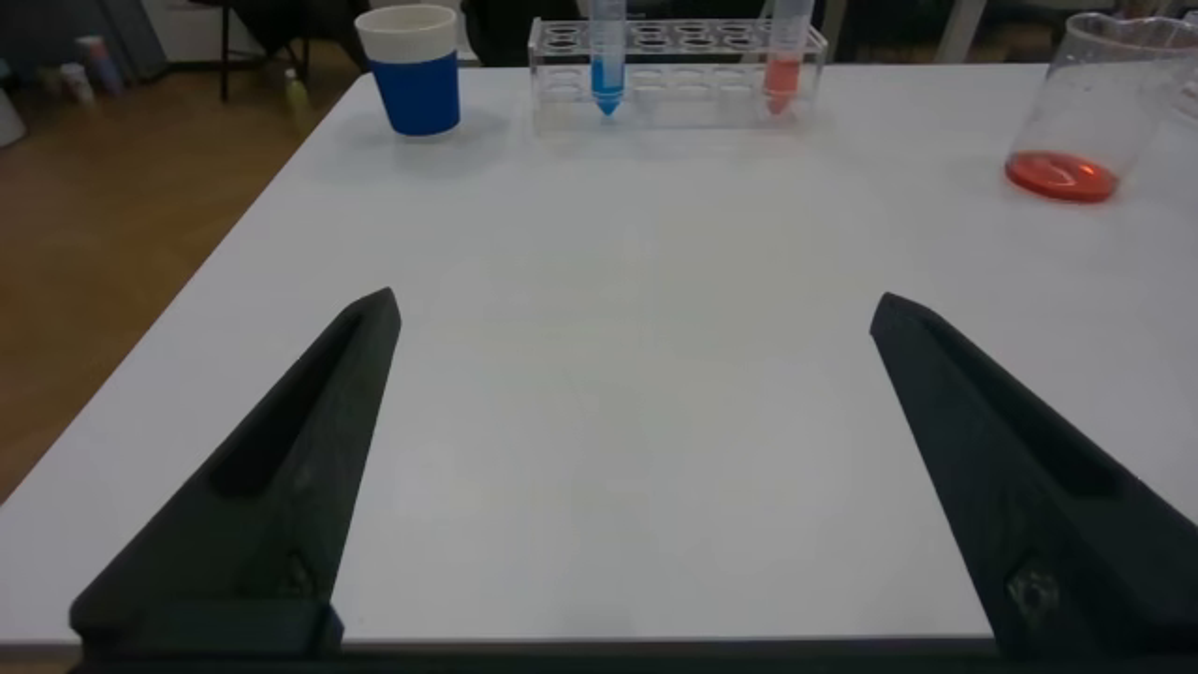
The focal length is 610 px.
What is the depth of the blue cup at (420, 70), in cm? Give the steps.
Physical size ≈ 6.4 cm
Opposite edges: (373, 72), (457, 69)
Size in pixels = √((457 - 373)² + (72 - 69)²) = 84 px
Distance from the camera = focal length · physical size / size in pixels = 610 · 6.4 / 84 = 46.5 cm
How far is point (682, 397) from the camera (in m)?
0.296
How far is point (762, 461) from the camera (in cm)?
26.8
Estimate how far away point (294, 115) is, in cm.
234.1
